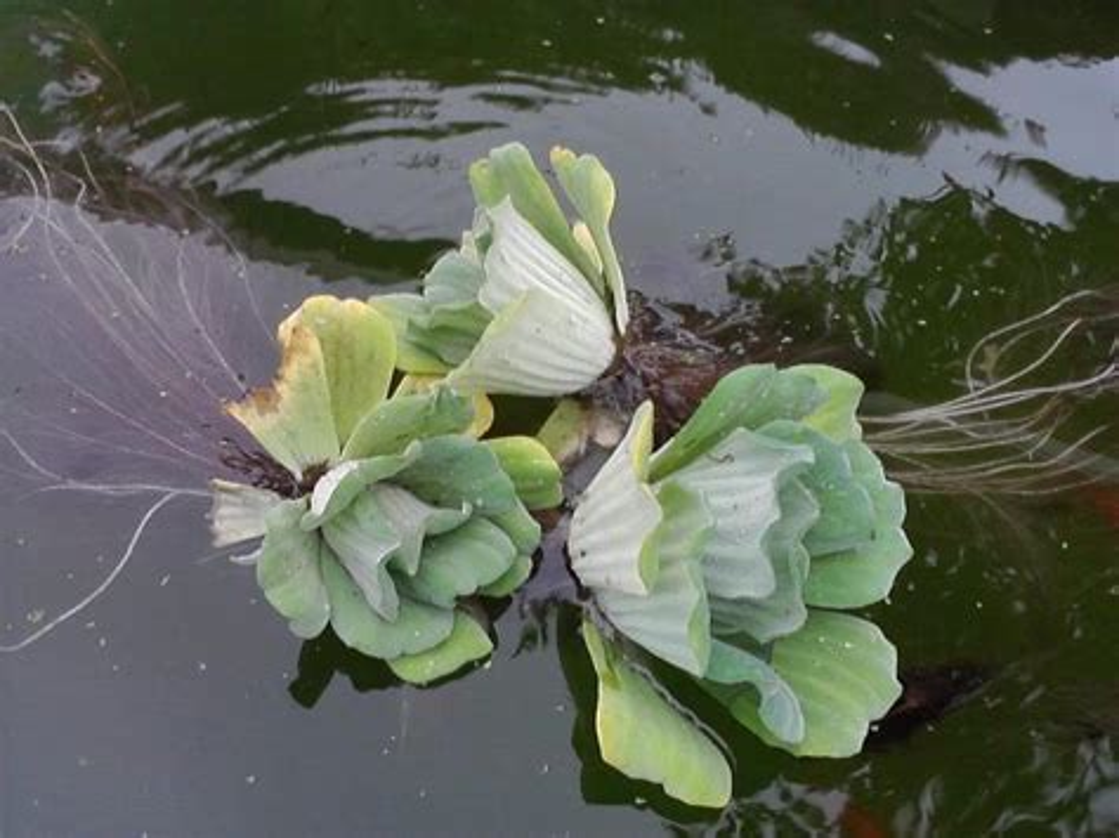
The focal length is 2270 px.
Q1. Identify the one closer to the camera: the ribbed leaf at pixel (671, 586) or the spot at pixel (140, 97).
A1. The ribbed leaf at pixel (671, 586) is closer to the camera.

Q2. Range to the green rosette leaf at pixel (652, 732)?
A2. That's 0.833 m.

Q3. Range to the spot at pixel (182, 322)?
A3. Somewhere near 0.974 m.

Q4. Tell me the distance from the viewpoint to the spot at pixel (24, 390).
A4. The camera is 0.953 m from the spot at pixel (24, 390).

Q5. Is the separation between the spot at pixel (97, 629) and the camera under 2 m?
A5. yes

